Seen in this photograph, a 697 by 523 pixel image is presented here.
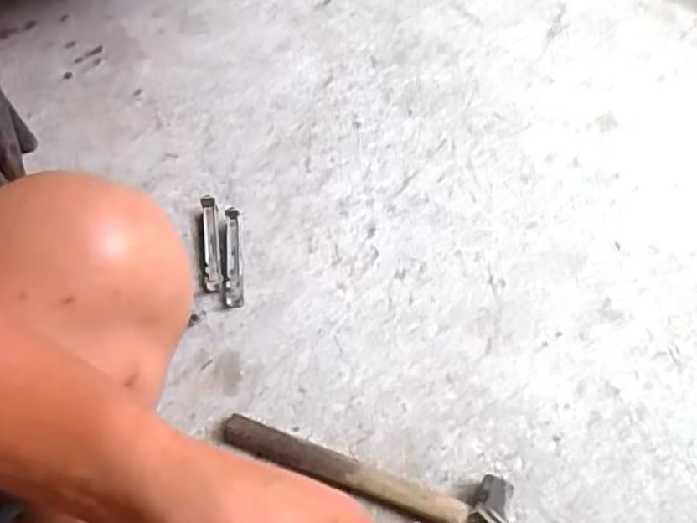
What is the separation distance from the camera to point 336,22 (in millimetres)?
1190

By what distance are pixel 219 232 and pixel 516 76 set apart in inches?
23.57

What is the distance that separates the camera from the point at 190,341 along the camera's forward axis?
2.819 ft

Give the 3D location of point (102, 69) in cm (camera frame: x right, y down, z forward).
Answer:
(-41.0, -31.9, 109.2)

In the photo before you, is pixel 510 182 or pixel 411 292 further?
pixel 510 182

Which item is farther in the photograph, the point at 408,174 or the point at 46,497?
the point at 408,174

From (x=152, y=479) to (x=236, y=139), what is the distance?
82.1cm

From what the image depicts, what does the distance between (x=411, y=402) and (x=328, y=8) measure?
73.4 cm

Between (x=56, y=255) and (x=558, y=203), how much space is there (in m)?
0.83

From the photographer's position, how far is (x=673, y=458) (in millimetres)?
841

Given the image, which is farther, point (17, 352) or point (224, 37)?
point (224, 37)

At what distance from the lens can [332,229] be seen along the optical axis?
97.4 centimetres

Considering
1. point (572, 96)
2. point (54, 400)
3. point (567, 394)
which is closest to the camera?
point (54, 400)

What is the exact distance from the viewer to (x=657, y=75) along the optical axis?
1.20 m

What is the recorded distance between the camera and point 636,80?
3.872 feet

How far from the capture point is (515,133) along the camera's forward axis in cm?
109.5

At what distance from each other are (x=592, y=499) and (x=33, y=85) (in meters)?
1.04

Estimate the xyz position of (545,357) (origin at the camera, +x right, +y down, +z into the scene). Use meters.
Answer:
(0.265, 0.129, 0.897)

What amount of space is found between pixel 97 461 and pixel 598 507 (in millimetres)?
693

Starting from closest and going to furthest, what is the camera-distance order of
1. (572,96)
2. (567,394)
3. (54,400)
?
(54,400) → (567,394) → (572,96)

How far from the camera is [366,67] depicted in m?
1.15

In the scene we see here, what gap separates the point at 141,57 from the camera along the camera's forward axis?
3.723 feet

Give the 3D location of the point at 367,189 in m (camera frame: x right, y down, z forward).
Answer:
(0.029, -0.111, 1.009)
